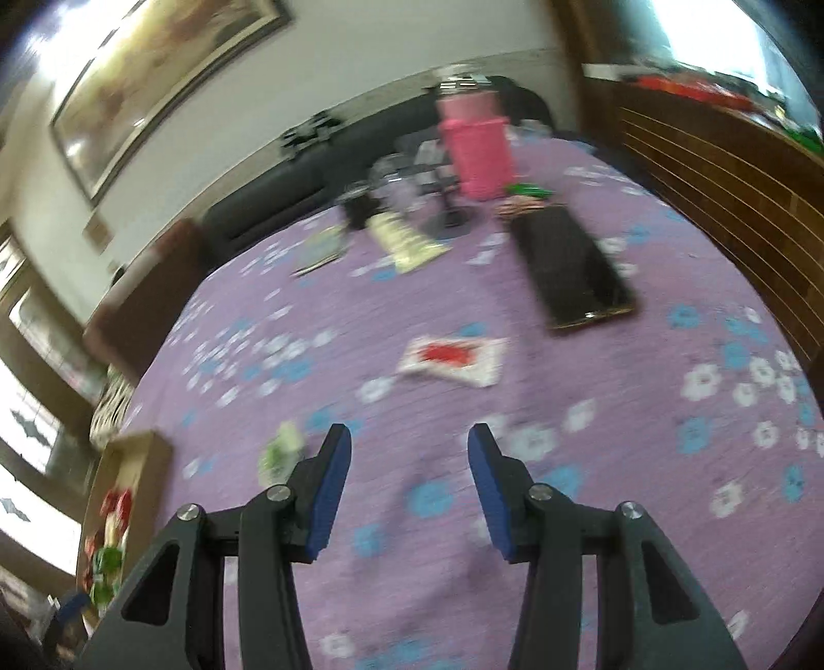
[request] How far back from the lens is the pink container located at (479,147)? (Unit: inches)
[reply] 12.2 inches
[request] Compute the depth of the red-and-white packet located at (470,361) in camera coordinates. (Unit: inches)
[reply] 8.6 inches
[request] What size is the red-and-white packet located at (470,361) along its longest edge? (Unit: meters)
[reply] 0.075 meters
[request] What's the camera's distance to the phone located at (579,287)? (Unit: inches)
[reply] 8.5 inches
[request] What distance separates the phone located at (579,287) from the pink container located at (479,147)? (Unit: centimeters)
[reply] 21.6 centimeters
